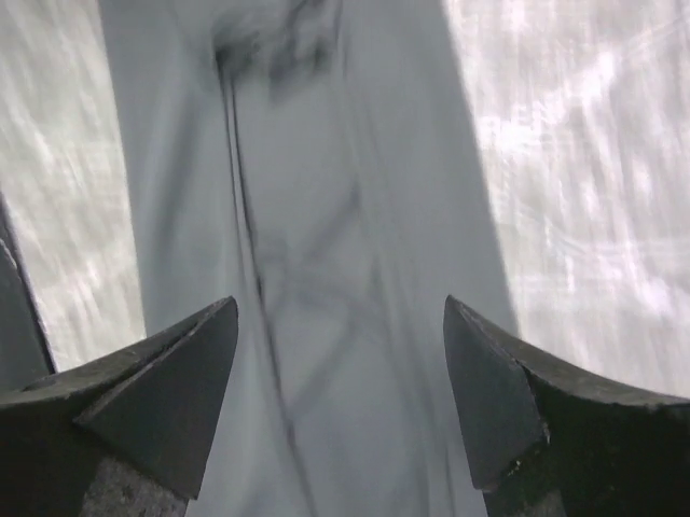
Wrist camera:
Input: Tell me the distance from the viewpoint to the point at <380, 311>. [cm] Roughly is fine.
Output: 29 cm
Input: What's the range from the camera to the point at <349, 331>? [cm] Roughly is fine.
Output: 30 cm
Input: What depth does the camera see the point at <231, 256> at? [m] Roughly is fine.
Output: 0.31 m
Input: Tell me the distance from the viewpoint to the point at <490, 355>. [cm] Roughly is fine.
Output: 10 cm
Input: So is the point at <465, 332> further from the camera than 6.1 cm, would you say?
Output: yes
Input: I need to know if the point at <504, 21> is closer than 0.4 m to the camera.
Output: yes
